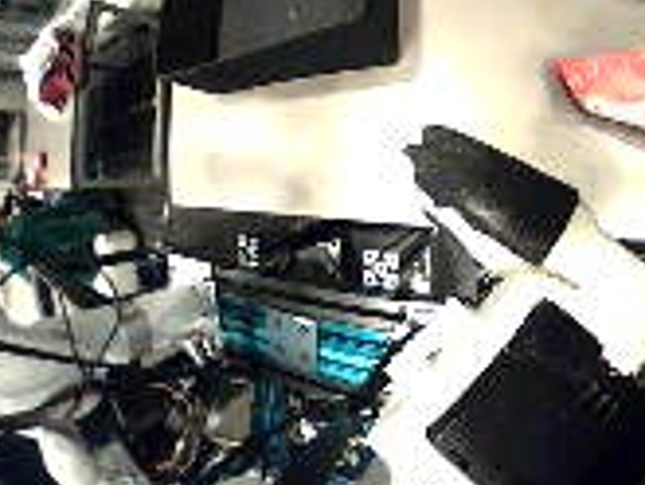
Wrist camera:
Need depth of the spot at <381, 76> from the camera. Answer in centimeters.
36.3

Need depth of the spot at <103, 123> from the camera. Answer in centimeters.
209.8

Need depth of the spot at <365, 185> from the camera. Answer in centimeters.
40.6

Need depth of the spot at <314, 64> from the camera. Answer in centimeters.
35.5

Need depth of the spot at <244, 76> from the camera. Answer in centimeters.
39.8

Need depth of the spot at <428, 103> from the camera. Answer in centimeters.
34.1

